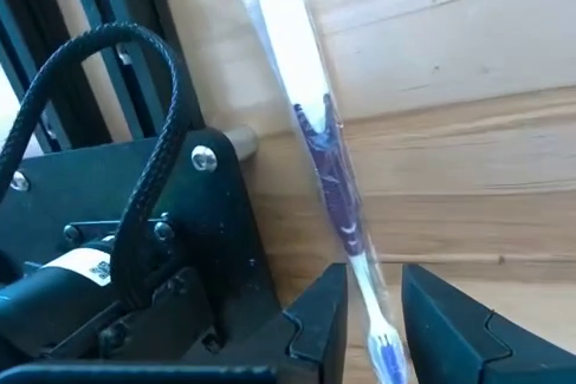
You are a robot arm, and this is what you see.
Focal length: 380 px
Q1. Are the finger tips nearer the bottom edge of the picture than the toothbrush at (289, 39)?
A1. Yes

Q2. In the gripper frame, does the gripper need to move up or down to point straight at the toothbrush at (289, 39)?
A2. Up

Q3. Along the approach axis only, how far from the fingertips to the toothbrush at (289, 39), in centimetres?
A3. 3.3 cm

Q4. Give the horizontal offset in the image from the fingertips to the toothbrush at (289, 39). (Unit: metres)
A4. Left by 0.024 m

